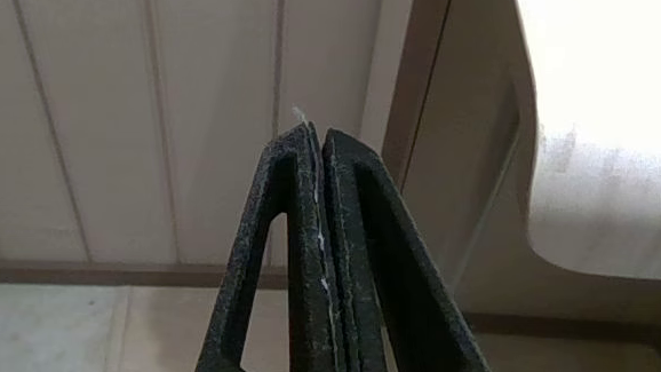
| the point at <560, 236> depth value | 13 inches |
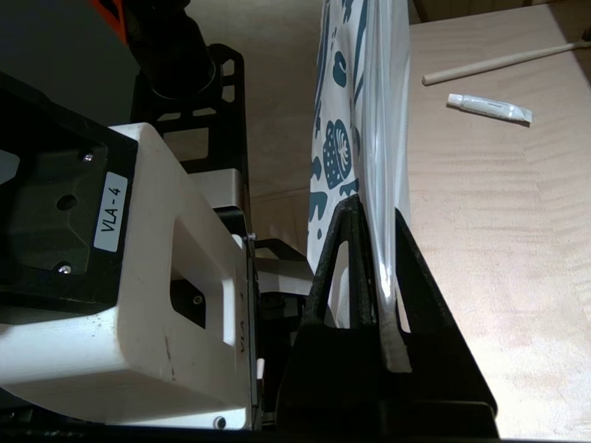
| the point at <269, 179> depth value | 50 inches |
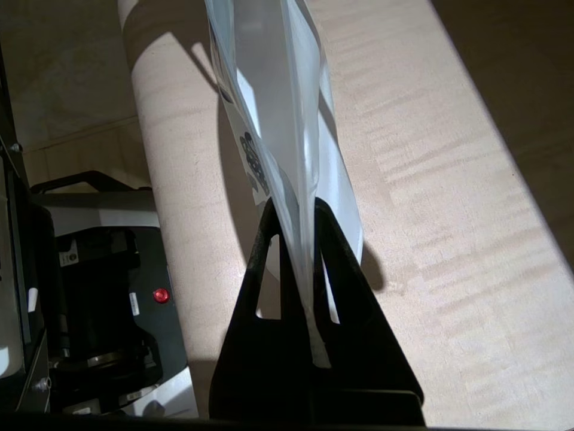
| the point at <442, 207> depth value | 9 inches |
